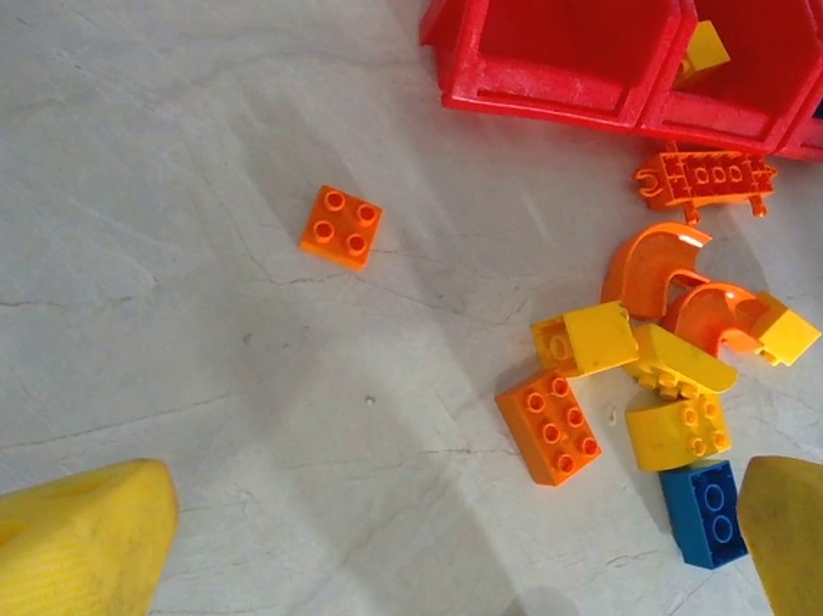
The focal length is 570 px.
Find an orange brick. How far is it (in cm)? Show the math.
Location: (543, 417)
Edge pixels: (526, 381), (573, 475)
Size in pixels = sqrt((573 - 526)**2 + (475 - 381)**2) = 105 px
Actual size ~ 4.8 cm
Distance from the camera = focal length * actual size / size in pixels = 570 * 4.8 / 105 = 26.1 cm
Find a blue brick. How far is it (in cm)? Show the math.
Location: (700, 490)
Edge pixels: (693, 465), (719, 567)
Size in pixels = sqrt((719 - 693)**2 + (567 - 465)**2) = 105 px
Actual size ~ 5.1 cm
Distance from the camera = focal length * actual size / size in pixels = 570 * 5.1 / 105 = 27.7 cm
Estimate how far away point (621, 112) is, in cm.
31.7
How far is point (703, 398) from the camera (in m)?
0.309
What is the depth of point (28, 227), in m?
0.220
